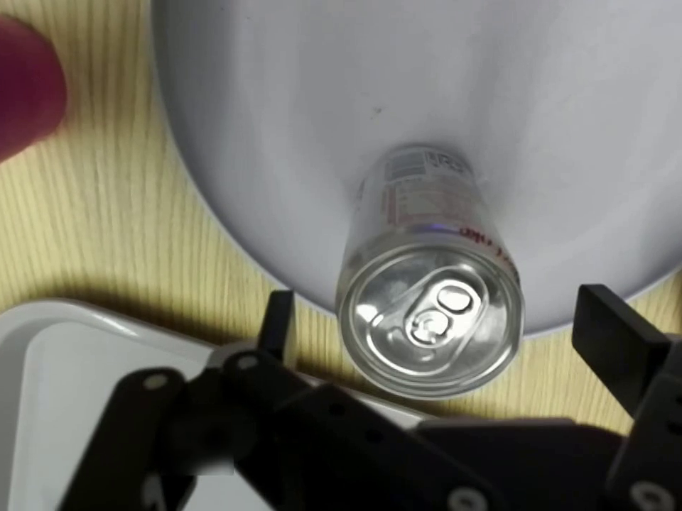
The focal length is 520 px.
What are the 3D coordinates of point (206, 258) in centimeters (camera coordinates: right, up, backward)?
(-6.9, -0.2, -26.6)

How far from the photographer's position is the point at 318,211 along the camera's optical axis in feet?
0.804

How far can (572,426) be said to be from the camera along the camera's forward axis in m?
0.098

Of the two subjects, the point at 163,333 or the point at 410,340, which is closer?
the point at 410,340

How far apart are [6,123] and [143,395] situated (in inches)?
5.41

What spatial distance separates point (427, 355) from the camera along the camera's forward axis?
0.154 meters

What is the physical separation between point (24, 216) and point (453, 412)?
250 mm

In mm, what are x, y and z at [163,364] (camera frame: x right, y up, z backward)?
(-96, -59, -281)

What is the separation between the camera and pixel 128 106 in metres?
0.241

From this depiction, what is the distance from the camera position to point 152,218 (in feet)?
0.855

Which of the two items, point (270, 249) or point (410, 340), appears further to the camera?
point (270, 249)

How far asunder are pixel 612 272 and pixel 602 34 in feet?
0.347

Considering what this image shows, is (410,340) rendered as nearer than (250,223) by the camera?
Yes

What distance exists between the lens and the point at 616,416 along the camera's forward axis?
0.930 feet

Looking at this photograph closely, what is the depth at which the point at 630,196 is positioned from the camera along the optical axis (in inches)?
9.16

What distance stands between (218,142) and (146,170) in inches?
1.72

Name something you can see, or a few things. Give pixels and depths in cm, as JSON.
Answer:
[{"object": "can", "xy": [429, 284], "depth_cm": 14.6}, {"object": "plate", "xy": [305, 106], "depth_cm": 22.8}, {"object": "tray", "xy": [59, 387], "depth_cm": 29.2}]

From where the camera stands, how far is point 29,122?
201mm
